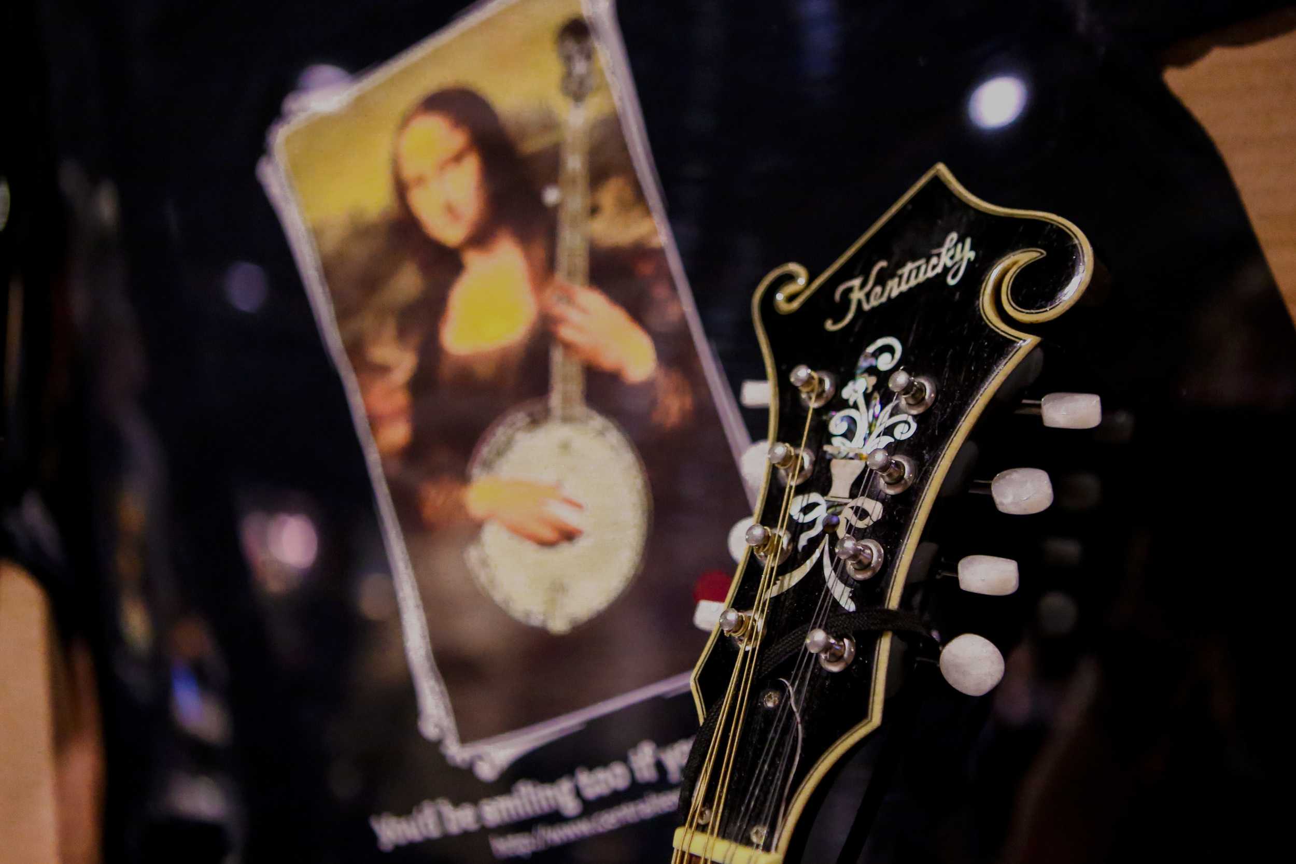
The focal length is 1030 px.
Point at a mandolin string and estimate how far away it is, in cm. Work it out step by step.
Pixel: (805, 658)
Endpoints: (766, 818), (867, 471)
Size in pixels = √((867 - 766)² + (818 - 471)²) = 361 px
Actual size ≈ 9.8 cm
Distance from the camera = focal length × actual size / size in pixels = 1030 × 9.8 / 361 = 28.0 cm
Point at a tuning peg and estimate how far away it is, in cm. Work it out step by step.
Pixel: (1066, 410)
Endpoints: (1019, 408), (1102, 411)
Size in pixels = √((1102 - 1019)² + (411 - 408)²) = 83 px
Actual size ≈ 2.2 cm
Distance from the camera = focal length × actual size / size in pixels = 1030 × 2.2 / 83 = 27.3 cm
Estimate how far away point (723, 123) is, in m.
0.41
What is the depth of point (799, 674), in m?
0.28
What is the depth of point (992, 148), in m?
0.35
